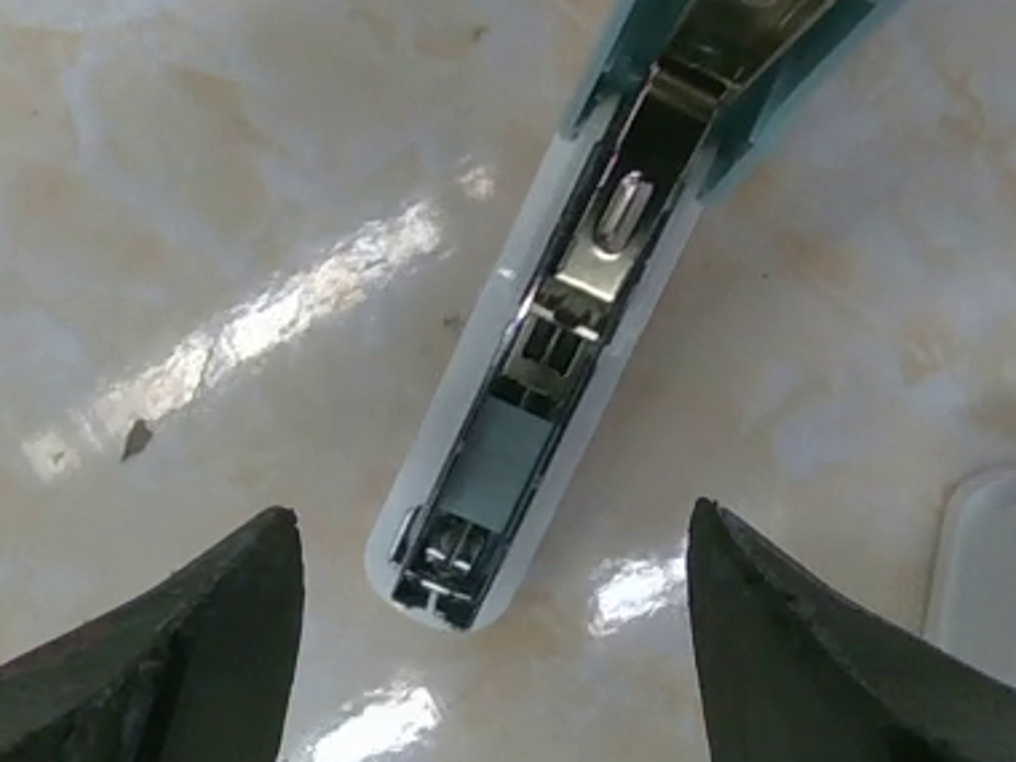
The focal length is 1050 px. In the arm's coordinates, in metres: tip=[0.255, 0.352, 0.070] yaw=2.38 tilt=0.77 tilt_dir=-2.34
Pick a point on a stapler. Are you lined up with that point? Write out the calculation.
Stapler: pixel (725, 30)
Going straight down, the gripper lands at: (497, 486)
Offset right in the image ≈ 0.028 m
Offset up in the image ≈ 0.065 m
Image right, in the arm's axes = (cos(yaw), sin(yaw)) = (cos(2.38), sin(2.38)) = (-0.724, 0.690)
Image up, in the arm's axes = (-sin(yaw), cos(yaw)) = (-0.690, -0.724)
Move = offset right * image right + offset up * image up = 0.028 * (-0.724, 0.690) + 0.065 * (-0.690, -0.724) = (-0.065, -0.028) m
New position = tip + move = (0.255, 0.352) + (-0.065, -0.028) = (0.190, 0.324) m
Distance to move = sqrt((-0.065)^2 + (-0.028)^2) = 0.071 m
Lined up (within 0.02 m)? 0.071 >= 0.02, so no
